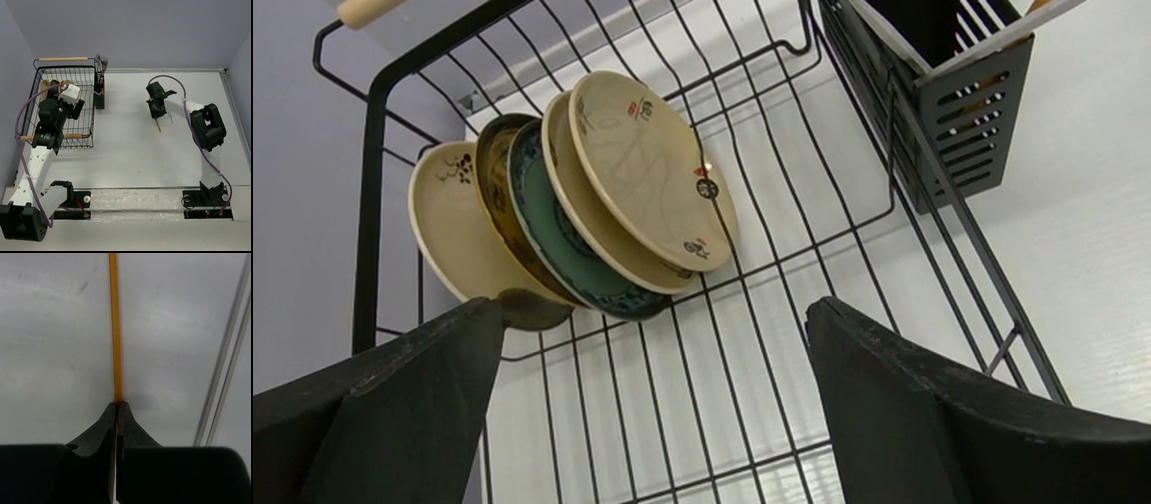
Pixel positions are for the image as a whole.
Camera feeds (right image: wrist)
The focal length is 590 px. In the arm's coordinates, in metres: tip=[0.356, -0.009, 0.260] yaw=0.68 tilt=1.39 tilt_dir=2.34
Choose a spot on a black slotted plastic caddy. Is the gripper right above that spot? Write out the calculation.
Black slotted plastic caddy: at (955, 82)
Spot straight below the gripper: (841, 441)
Gap right in the picture ~ 0.092 m
Gap up in the picture ~ 0.109 m
Picture right, in the arm's axes = (cos(yaw), sin(yaw)) = (cos(0.68), sin(0.68)) = (0.778, 0.629)
Picture up, in the arm's axes = (-sin(yaw), cos(yaw)) = (-0.629, 0.778)
Move = gap right * picture right + gap up * picture up = 0.092 * (0.778, 0.629) + 0.109 * (-0.629, 0.778) = (0.003, 0.143) m
Goal = tip + move = (0.356, -0.009) + (0.003, 0.143) = (0.359, 0.134) m
Length of the move = sqrt(0.003**2 + 0.143**2) = 0.143 m
Lined up (within 0.02 m)? 0.143 >= 0.02, so no
